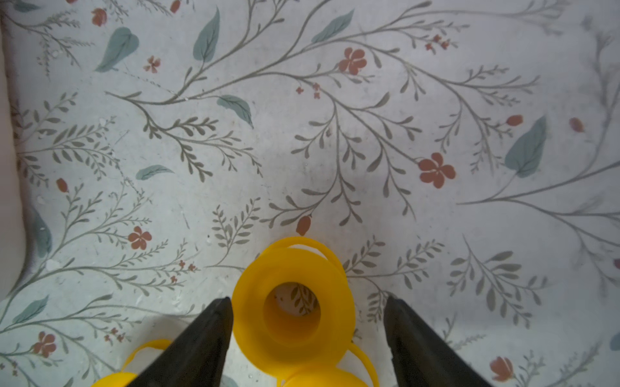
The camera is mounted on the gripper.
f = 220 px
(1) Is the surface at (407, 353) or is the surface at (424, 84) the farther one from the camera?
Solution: the surface at (424, 84)
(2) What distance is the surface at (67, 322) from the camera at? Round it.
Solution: 14 cm
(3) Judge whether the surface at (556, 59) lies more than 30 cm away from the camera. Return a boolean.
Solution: false
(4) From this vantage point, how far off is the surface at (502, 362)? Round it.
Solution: 12 cm
